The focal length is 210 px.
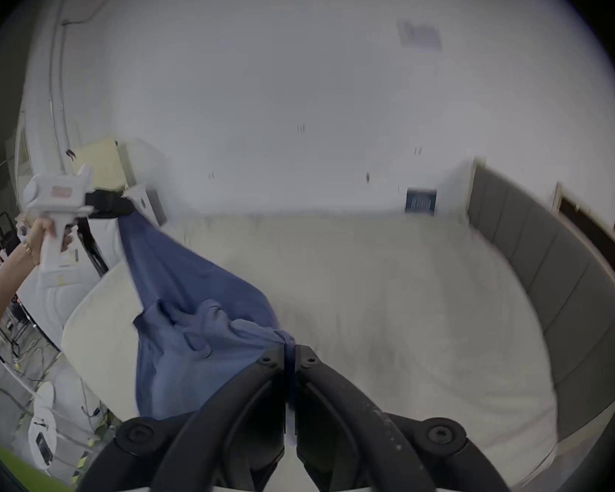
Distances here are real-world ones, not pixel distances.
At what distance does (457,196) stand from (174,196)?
192.2 cm

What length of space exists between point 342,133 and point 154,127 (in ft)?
4.349

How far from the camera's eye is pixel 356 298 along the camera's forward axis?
1.938 ft

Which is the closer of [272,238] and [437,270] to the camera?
[437,270]

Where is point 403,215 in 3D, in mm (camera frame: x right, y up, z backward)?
(510, 167, -1045)

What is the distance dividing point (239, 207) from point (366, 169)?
32.46 inches

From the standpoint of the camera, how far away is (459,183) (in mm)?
951

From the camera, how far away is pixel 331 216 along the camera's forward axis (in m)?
1.087

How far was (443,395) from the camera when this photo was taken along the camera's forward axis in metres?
0.311

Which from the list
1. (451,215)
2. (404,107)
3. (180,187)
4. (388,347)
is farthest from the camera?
(180,187)

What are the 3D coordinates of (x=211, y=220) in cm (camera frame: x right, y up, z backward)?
(-59.4, 16.1, -121.7)

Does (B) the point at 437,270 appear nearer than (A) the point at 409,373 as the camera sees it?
No

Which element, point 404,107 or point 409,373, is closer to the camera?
point 409,373

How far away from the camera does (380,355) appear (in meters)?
0.429

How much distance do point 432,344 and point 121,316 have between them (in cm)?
102.5

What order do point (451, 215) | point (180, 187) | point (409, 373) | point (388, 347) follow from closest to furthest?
point (409, 373) → point (388, 347) → point (451, 215) → point (180, 187)

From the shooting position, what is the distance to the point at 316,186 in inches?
45.73

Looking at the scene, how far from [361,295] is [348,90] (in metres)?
0.949

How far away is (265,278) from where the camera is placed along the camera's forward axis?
0.706m

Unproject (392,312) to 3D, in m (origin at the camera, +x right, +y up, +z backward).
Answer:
(0.233, -0.179, -0.528)

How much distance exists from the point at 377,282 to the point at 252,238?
600 millimetres

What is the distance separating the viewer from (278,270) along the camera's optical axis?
2.425 ft

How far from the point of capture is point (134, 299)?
0.636 m
